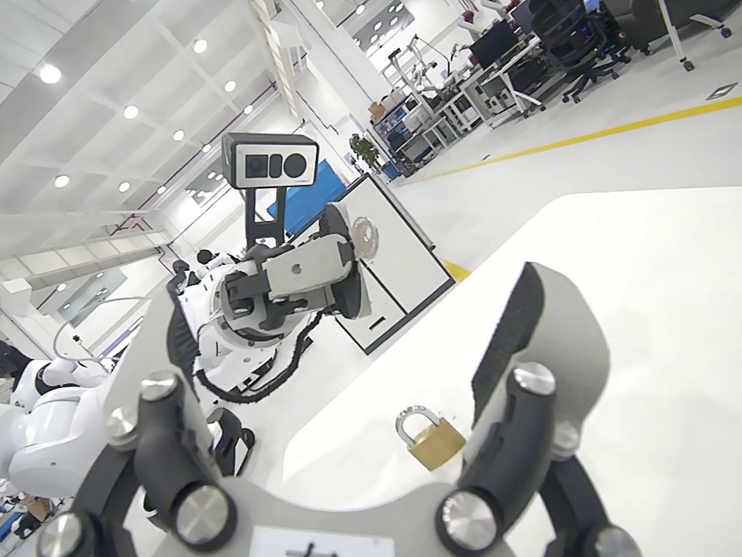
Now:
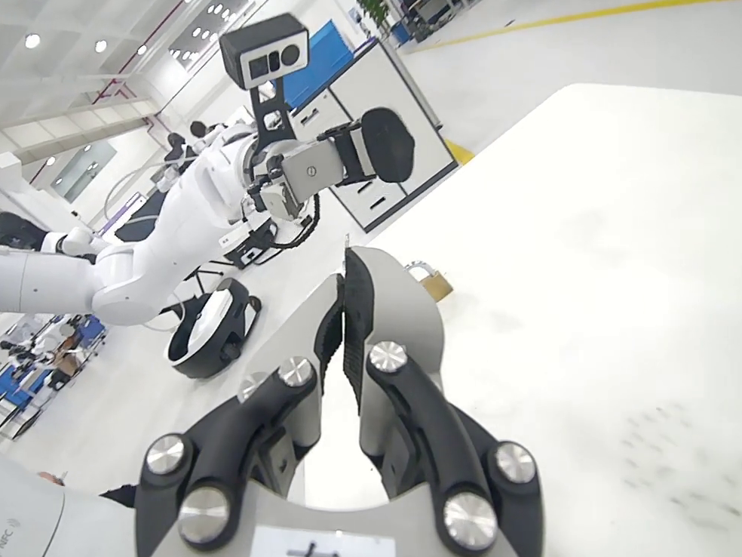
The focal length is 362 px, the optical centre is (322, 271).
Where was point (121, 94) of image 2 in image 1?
[137, 227]
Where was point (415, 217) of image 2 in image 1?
[415, 337]
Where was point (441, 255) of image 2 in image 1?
[445, 390]
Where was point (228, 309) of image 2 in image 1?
[217, 444]
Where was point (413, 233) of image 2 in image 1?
[414, 355]
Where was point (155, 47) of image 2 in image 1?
[173, 187]
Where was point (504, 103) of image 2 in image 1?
[493, 224]
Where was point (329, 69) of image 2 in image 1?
[325, 198]
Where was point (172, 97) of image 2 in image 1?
[184, 229]
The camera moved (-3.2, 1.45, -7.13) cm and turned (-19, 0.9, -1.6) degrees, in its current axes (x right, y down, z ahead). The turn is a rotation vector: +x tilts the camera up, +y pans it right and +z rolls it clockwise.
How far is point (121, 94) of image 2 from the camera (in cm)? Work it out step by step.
In image 1: (137, 227)
Lens distortion: too large to triangulate
Estimated depth ≈ 613.5 cm
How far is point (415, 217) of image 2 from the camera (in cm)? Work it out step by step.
In image 1: (415, 337)
Lens distortion: small
Without the rotation = (415, 337) rotated by (19, -0.9, 1.6) degrees = (408, 218)
Shift in x = 408 − 415 = -7 px, too small to triangulate
Estimated depth ≈ 61.8 cm
